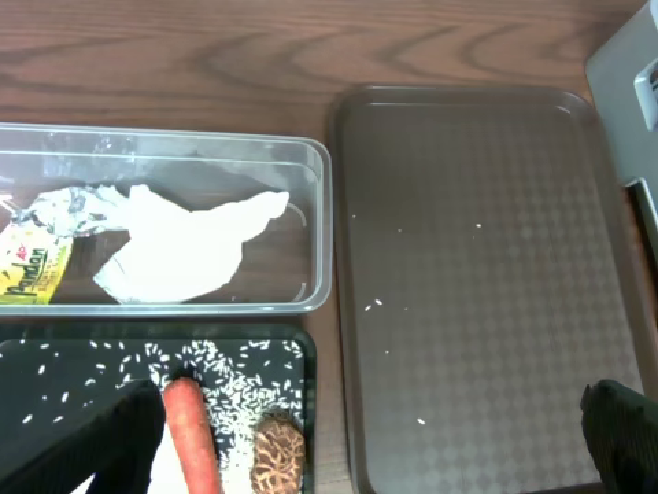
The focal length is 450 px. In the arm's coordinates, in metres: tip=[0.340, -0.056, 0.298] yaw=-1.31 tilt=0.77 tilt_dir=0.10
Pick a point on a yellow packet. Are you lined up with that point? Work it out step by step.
Yellow packet: pixel (18, 279)
Where the gripper would land if lowered vertically: (317, 391)
Gap right in the image ≈ -0.226 m
Gap up in the image ≈ 0.076 m
Image right, in the arm's axes = (cos(yaw), sin(yaw)) = (cos(-1.31), sin(-1.31)) = (0.258, -0.966)
Image up, in the arm's axes = (-sin(yaw), cos(yaw)) = (0.966, 0.258)
Move = gap right · image right + gap up · image up = -0.226 · (0.258, -0.966) + 0.076 · (0.966, 0.258) = (0.015, 0.238) m
Target = tip + move = (0.340, -0.056) + (0.015, 0.238) = (0.355, 0.182) m
Length of the move = √(0.015² + 0.238²) = 0.238 m
Lined up (within 0.02 m)? 0.238 ≥ 0.02, so no
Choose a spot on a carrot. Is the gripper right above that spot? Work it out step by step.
Carrot: pixel (183, 397)
Where the gripper would land if lowered vertically: (317, 391)
Gap right in the image ≈ -0.103 m
Gap up in the image ≈ -0.006 m
Image right, in the arm's axes = (cos(yaw), sin(yaw)) = (cos(-1.31), sin(-1.31)) = (0.258, -0.966)
Image up, in the arm's axes = (-sin(yaw), cos(yaw)) = (0.966, 0.258)
Move = gap right · image right + gap up · image up = -0.103 · (0.258, -0.966) + (-0.006) · (0.966, 0.258) = (-0.032, 0.098) m
Target = tip + move = (0.340, -0.056) + (-0.032, 0.098) = (0.308, 0.042) m
Length of the move = √((-0.032)² + 0.098²) = 0.103 m
Lined up (within 0.02 m)? 0.103 ≥ 0.02, so no
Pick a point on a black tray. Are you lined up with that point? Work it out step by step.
Black tray: pixel (6, 364)
Where the gripper would land if lowered vertically: (317, 391)
Gap right in the image ≈ -0.248 m
Gap up in the image ≈ 0.017 m
Image right, in the arm's axes = (cos(yaw), sin(yaw)) = (cos(-1.31), sin(-1.31)) = (0.258, -0.966)
Image up, in the arm's axes = (-sin(yaw), cos(yaw)) = (0.966, 0.258)
Move = gap right · image right + gap up · image up = -0.248 · (0.258, -0.966) + 0.017 · (0.966, 0.258) = (-0.048, 0.244) m
Target = tip + move = (0.340, -0.056) + (-0.048, 0.244) = (0.292, 0.188) m
Length of the move = √((-0.048)² + 0.244²) = 0.249 m
Lined up (within 0.02 m)? 0.249 ≥ 0.02, so no
